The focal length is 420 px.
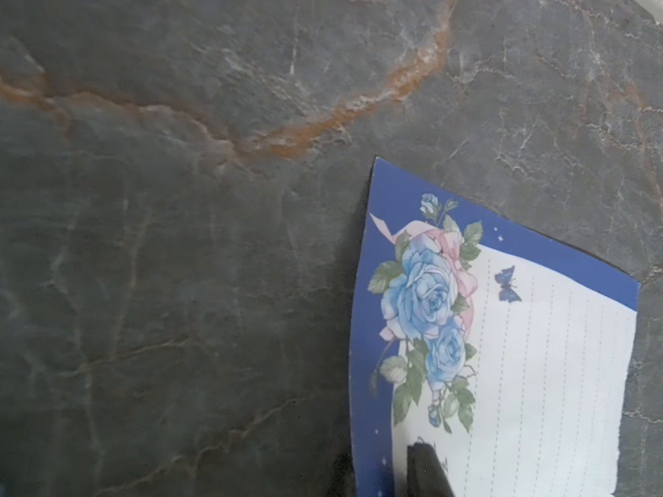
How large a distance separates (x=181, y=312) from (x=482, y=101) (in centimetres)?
10.0

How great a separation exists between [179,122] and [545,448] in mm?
133

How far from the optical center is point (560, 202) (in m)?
0.136

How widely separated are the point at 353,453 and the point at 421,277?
4.3cm

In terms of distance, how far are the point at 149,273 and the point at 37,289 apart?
17 millimetres

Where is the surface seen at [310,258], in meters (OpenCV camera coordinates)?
(-0.004, 0.002, 0.102)

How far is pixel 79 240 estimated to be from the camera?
0.085m

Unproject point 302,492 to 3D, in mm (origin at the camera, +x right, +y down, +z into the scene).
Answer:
(-6, 52, 98)

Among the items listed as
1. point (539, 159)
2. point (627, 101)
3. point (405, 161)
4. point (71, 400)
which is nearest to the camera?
point (71, 400)

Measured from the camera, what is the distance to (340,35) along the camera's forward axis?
0.352ft

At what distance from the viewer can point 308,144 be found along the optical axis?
0.337ft

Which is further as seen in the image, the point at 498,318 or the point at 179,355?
the point at 498,318

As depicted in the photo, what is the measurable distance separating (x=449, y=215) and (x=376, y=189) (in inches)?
0.93

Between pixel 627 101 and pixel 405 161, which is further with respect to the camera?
pixel 627 101

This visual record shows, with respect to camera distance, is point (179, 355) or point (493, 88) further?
point (493, 88)

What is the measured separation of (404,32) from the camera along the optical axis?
0.376ft

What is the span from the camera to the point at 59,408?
8.3cm

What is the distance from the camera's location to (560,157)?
13.7cm

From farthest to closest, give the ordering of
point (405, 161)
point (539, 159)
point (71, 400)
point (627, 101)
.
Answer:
point (627, 101) > point (539, 159) > point (405, 161) > point (71, 400)

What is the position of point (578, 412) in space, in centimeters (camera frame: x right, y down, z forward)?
(8.3, 5.1, 13.2)

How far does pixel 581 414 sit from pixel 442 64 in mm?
115

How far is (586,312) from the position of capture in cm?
13.7

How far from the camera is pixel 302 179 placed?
10.2cm
